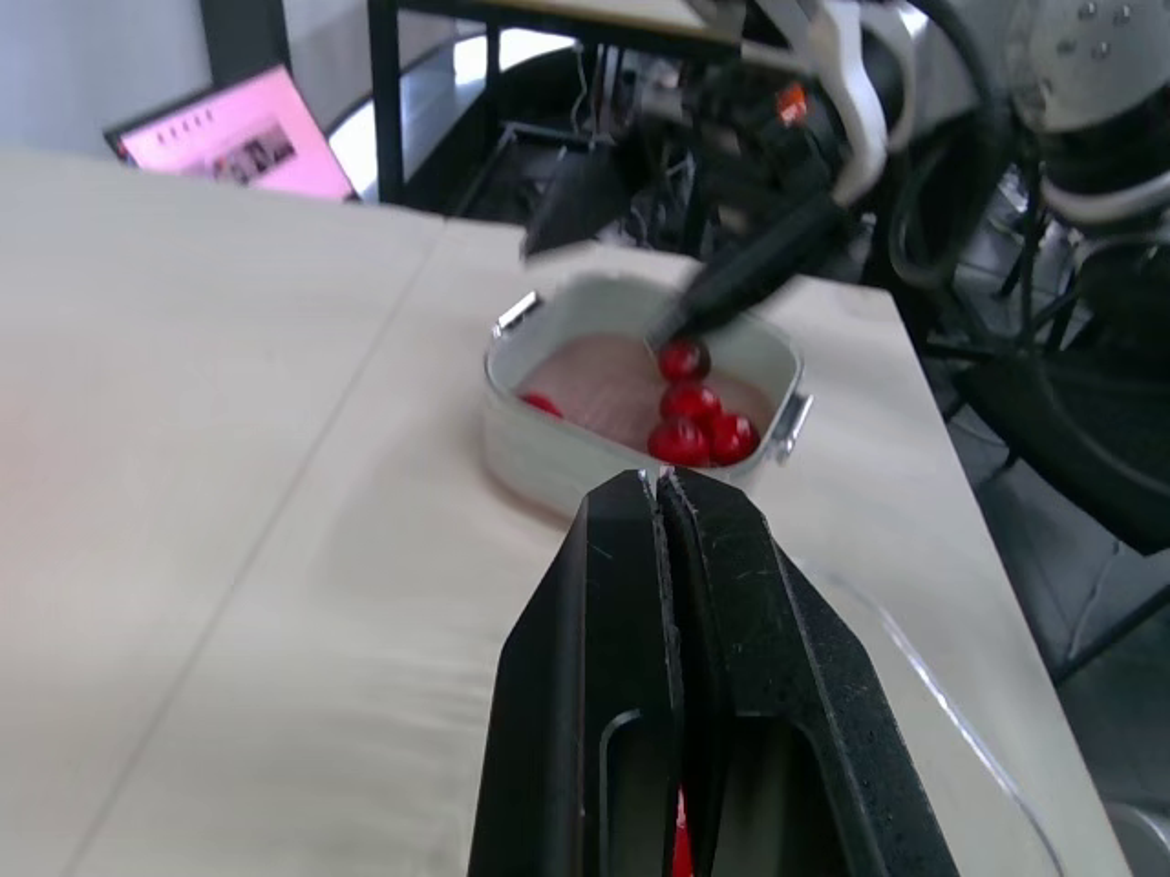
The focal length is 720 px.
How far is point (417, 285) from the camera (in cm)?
53.6
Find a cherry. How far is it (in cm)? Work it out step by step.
Pixel: (677, 443)
Edge pixels: (648, 442), (708, 442)
Span in the image = 708 - 648 = 60 px
Physical span ~ 3.1 cm
Depth = focal length * physical span / span in the image = 720 * 3.1 / 60 = 37.2 cm
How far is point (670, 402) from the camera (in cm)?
38.7
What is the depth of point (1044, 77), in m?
0.250
